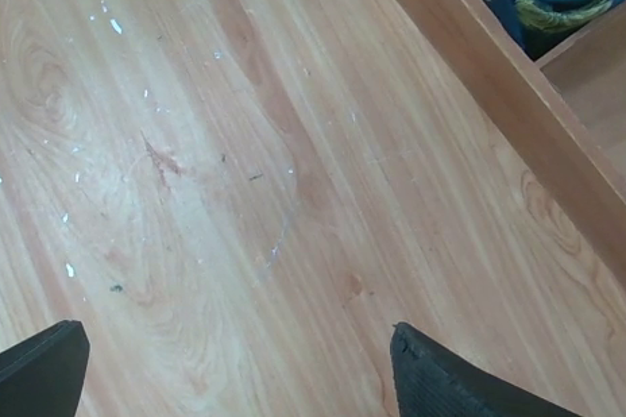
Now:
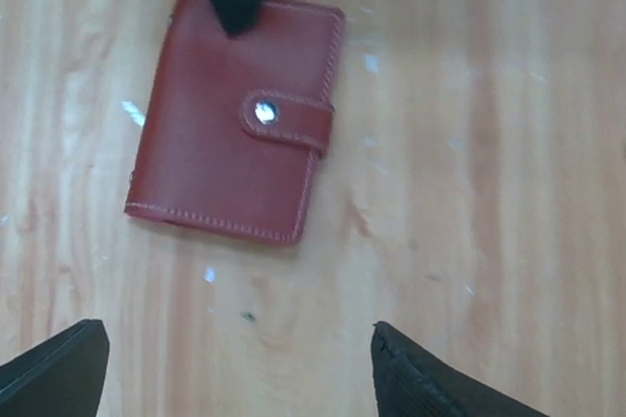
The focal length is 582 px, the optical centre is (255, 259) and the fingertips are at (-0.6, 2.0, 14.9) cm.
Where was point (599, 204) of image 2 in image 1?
[371, 34]
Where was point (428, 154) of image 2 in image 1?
[199, 74]
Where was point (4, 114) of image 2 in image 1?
out of view
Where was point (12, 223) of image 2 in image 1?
out of view
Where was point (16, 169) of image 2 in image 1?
out of view
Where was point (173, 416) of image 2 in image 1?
[95, 395]
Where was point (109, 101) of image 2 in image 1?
out of view
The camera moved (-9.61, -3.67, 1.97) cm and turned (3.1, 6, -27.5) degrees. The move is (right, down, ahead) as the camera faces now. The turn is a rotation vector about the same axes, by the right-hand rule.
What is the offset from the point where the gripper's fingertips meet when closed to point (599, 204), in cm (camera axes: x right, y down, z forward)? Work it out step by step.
Same point in image 1: (371, 34)
Lens distortion: small
With the camera's turn undone = (371, 34) rotated by (-3.1, -6, 27.5) degrees = (389, 134)
Shift in x = 389 - 599 = -210 px
Pixels from centre = 389 - 255 = 134 px
Depth = (focal length * move right - pixels from centre * move ahead) / shift = (582 * (-9.61) - 134 * 1.97) / (-210) = (-5593.02 - 263.98) / (-210) = -5857 / (-210) = 27.9 cm
Right of the camera: about 16.7 cm
Down from the camera: about -2.7 cm
Offset = (right, down, depth) - fingertips = (16.7, -2.7, 27.9) - (-0.6, 2.0, 14.9) = (17.3, -4.7, 13.0) cm
Between the fingers? no
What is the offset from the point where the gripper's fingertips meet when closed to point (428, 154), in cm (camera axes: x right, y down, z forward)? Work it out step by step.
Same point in image 1: (199, 74)
Lens distortion: small
With the camera's turn undone = (199, 74) rotated by (-3.1, -6, 27.5) degrees = (225, 87)
Shift in x = 225 - 428 = -203 px
Pixels from centre = 225 - 255 = -30 px
Depth = (focal length * move right - pixels from centre * move ahead) / shift = (582 * (-9.61) - (-30) * 1.97) / (-203) = (-5593.02 - (-59.1)) / (-203) = -5533.92 / (-203) = 27.3 cm
Right of the camera = (x - centre x) * depth / focal length = (428 - 255) * 27.3 / 582 = 8.1 cm
Down from the camera = (y - centre y) * depth / focal length = (154 - 259) * 27.3 / 582 = -4.9 cm
Offset = (right, down, depth) - fingertips = (8.1, -4.9, 27.3) - (-0.6, 2.0, 14.9) = (8.7, -6.9, 12.4) cm
Between the fingers? no
